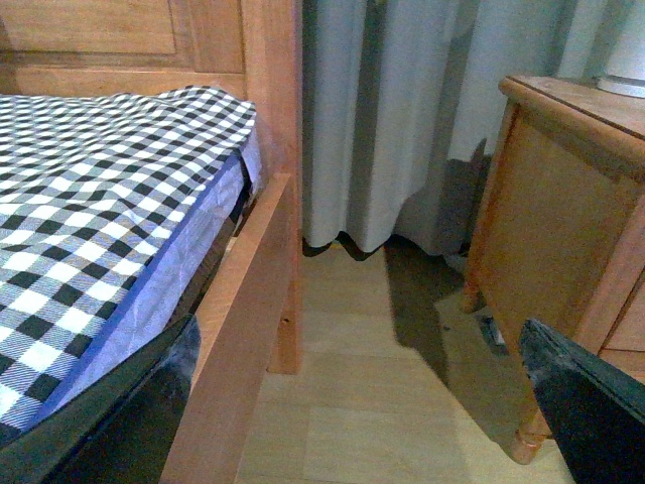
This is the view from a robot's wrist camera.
How far must you still advance to be level with the checked sheet at column 102, row 171? In cm, please. Just the number.
19.0
Exercise: find the lateral displacement from the fingertips to the checked sheet at column 102, row 171. In cm, please.
16.2 to the left
